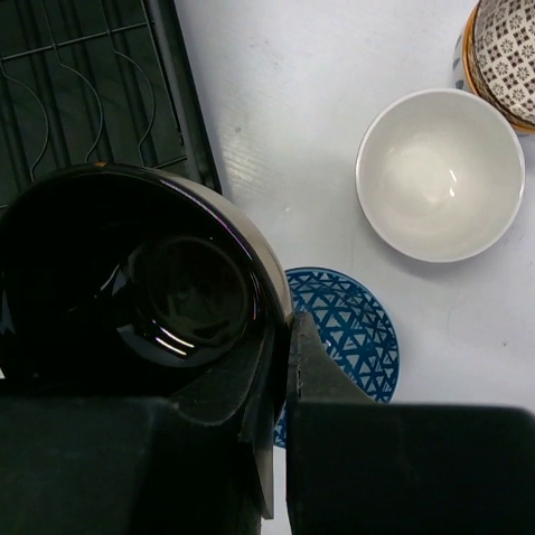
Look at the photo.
The white bowl at (441, 161) would fall on which page of a book spread, left or right, if the image is printed as-is?
Right
Is the horizontal gap from the dish rack at (50, 84) to the left edge bigger than half the image width?
No
